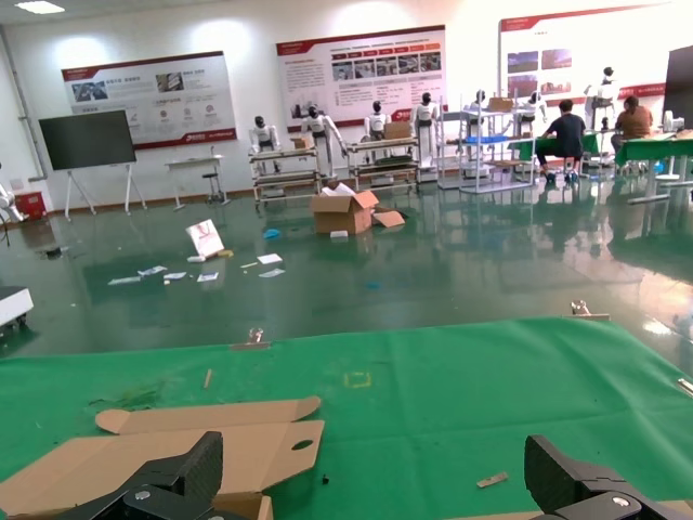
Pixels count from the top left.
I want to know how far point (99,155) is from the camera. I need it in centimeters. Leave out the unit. 623.9
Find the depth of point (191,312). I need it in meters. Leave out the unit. 2.928
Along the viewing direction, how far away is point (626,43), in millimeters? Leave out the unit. 5723
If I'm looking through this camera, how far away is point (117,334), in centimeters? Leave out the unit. 267.2
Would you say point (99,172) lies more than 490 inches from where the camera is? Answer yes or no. no
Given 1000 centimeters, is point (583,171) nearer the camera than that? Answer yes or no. yes
